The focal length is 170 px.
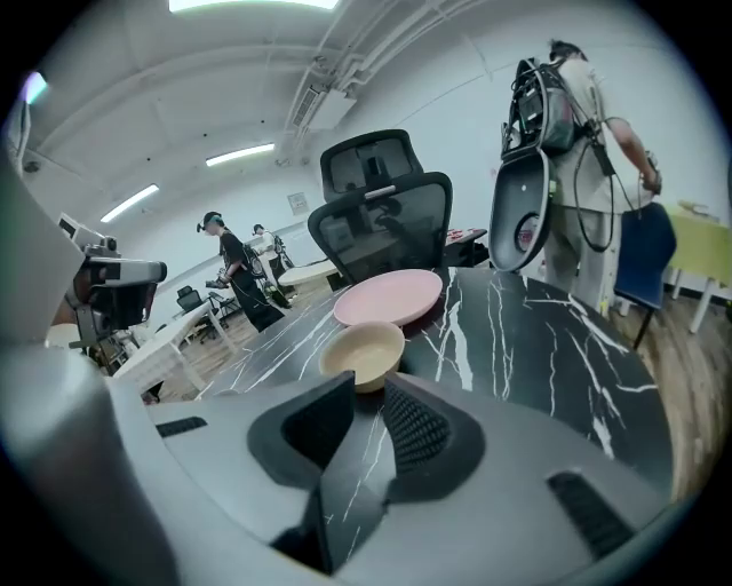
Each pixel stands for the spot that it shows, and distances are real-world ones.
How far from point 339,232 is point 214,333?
3837 mm

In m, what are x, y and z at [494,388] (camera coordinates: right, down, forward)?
(0.137, 0.105, 0.148)

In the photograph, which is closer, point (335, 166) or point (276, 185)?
point (335, 166)

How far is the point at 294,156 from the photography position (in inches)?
141.21

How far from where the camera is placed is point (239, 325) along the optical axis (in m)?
2.858

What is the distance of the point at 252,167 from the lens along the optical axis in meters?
3.225

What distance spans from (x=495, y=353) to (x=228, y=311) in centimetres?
474.4

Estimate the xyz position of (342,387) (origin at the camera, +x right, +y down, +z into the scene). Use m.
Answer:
(-0.014, 0.053, 0.088)

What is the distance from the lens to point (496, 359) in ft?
0.580

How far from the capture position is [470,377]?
173 mm

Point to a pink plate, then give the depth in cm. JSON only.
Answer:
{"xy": [389, 298], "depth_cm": 41.4}

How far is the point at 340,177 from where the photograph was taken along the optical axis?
49.1cm

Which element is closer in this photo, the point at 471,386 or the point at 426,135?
the point at 471,386

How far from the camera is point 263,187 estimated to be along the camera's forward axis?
3.522 metres

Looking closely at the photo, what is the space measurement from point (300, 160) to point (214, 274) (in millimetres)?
3627

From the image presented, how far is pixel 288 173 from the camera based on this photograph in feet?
12.366

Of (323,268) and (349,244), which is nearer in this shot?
(349,244)

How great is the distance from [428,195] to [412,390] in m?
0.595
